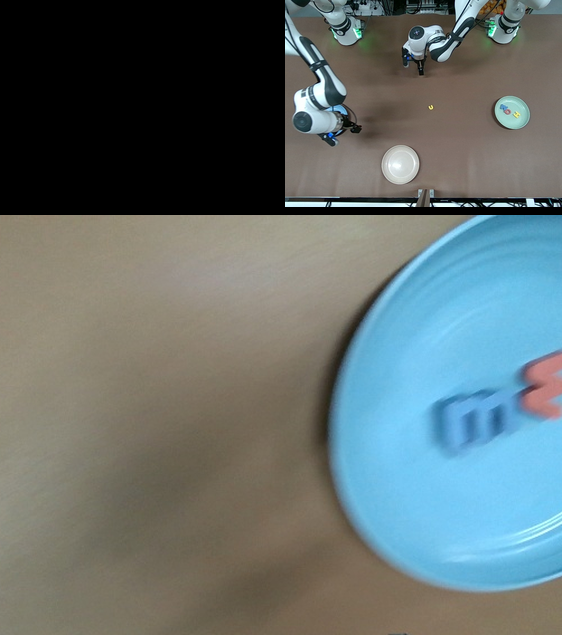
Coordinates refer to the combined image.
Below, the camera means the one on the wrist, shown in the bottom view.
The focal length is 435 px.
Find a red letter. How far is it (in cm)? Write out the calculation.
Location: (549, 386)
Endpoints: (538, 413), (552, 354)
Apparent size = √((552 − 538)² + (413 − 354)²) = 61 px
Actual size ≈ 3.0 cm
Depth = focal length × actual size / apparent size = 435 × 3.0 / 61 = 21.4 cm
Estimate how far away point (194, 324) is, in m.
0.207
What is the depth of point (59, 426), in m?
0.219
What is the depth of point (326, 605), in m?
0.273
